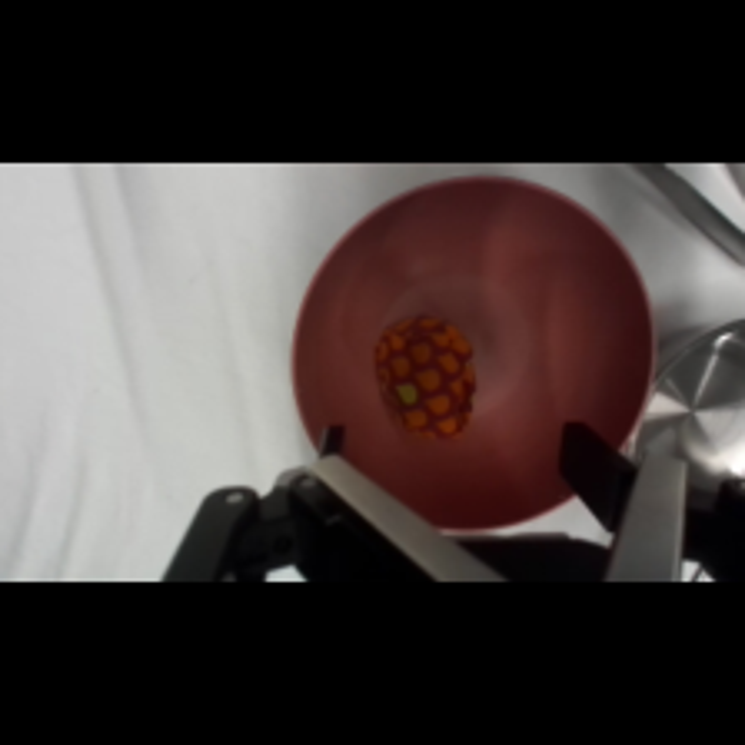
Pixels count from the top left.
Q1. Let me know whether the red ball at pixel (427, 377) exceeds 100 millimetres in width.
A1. nope

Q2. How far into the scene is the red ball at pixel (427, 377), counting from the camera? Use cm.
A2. 21.6 centimetres

